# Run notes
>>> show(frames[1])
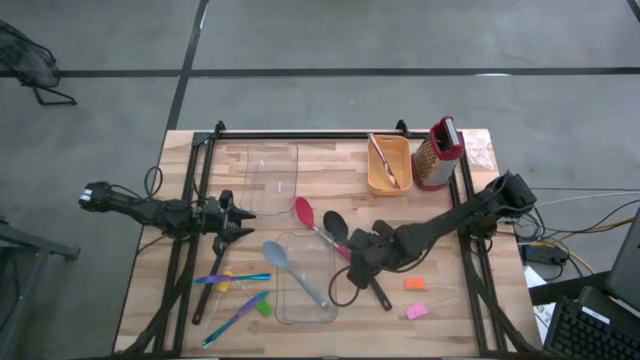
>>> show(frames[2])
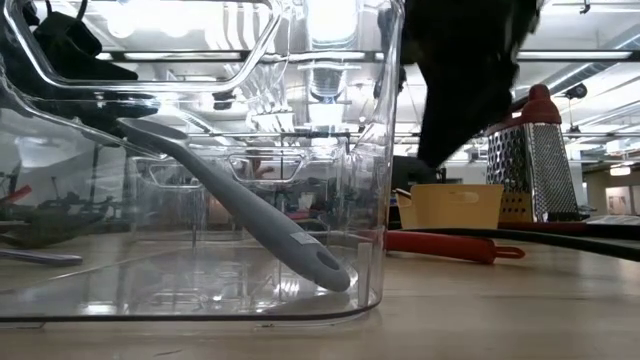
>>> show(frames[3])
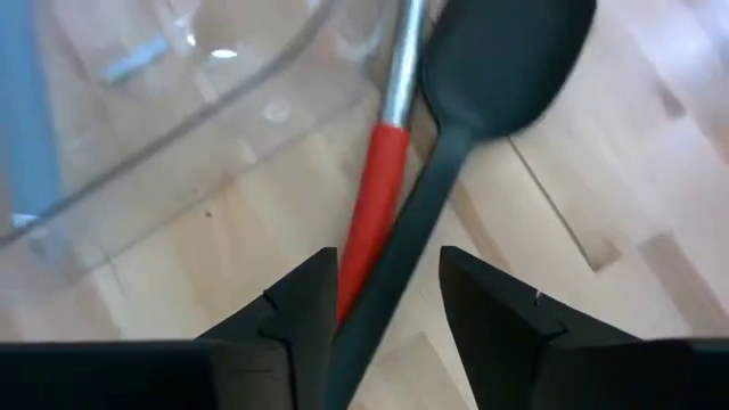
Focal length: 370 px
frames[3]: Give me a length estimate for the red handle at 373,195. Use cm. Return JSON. {"result_cm": 8.9}
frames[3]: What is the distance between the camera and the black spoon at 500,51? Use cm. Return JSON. {"result_cm": 18.3}
